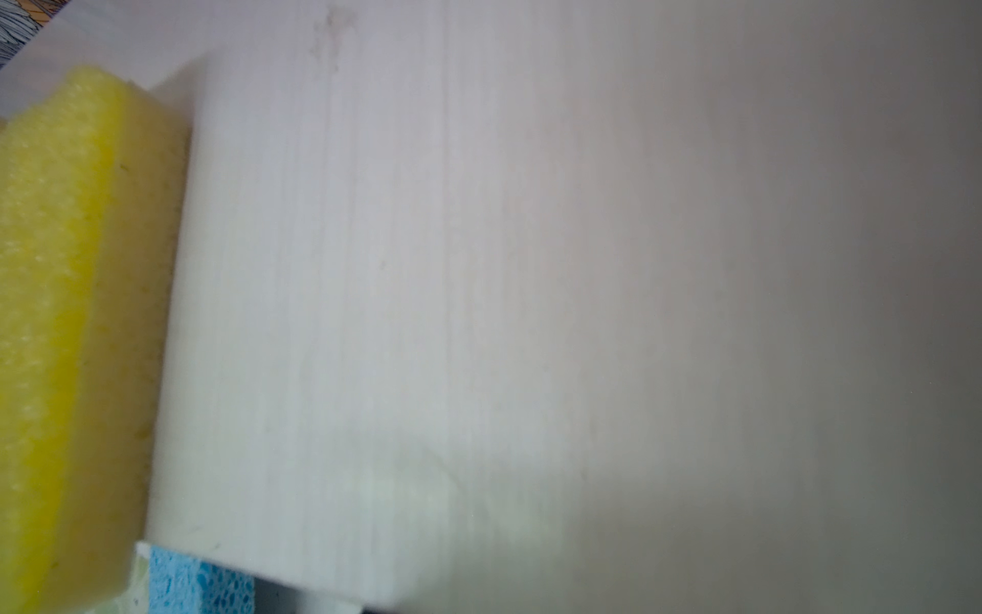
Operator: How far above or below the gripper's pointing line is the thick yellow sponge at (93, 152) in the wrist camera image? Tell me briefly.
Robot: Should be 0.085 m up.
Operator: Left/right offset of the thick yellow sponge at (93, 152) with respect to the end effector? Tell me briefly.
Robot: Roughly 0.105 m to the left for the thick yellow sponge at (93, 152).
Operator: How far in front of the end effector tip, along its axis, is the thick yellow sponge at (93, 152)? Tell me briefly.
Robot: 0.037 m or so.
